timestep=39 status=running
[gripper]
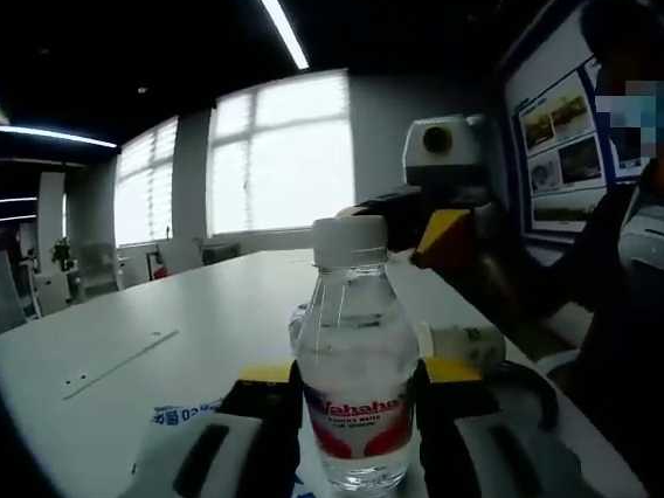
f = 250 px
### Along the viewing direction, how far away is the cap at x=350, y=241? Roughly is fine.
8 centimetres

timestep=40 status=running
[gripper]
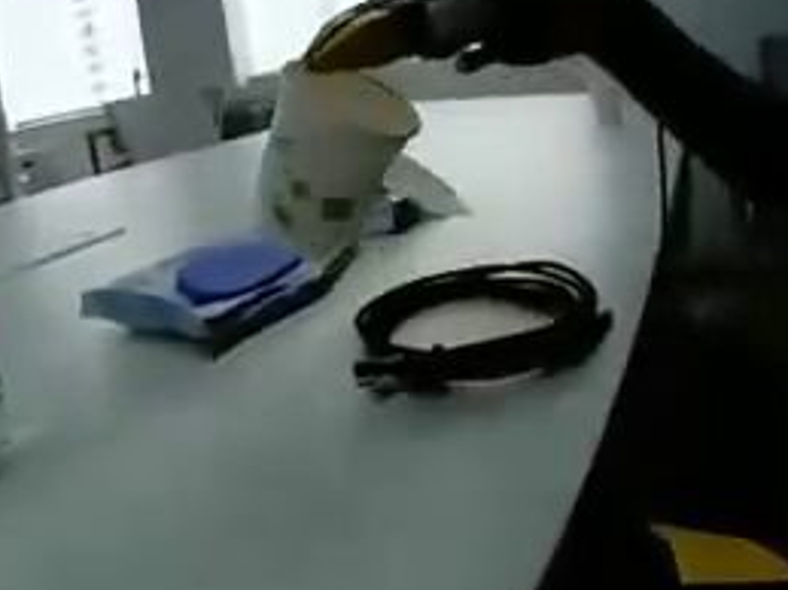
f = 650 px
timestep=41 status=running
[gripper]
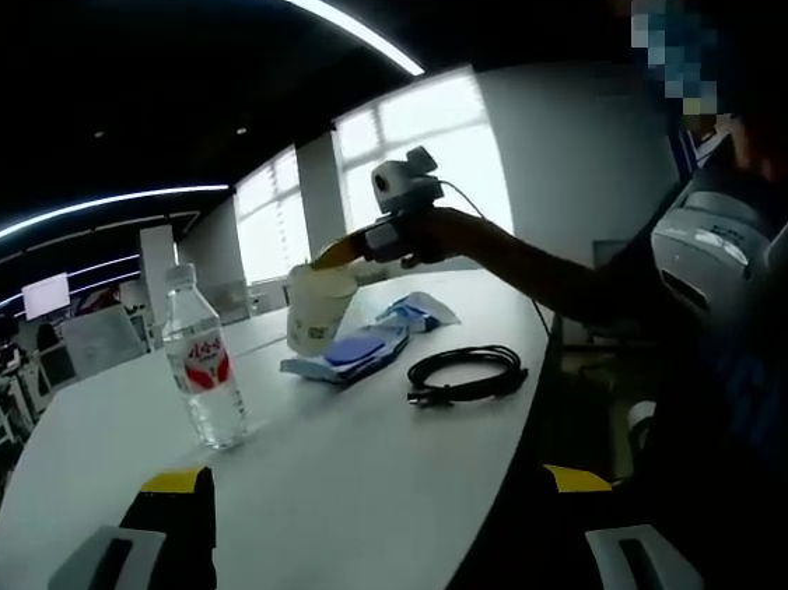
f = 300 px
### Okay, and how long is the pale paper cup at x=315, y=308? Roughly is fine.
9 centimetres

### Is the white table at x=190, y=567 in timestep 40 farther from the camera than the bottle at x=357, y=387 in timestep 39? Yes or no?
yes

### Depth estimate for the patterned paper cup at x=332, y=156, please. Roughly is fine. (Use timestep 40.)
29 centimetres

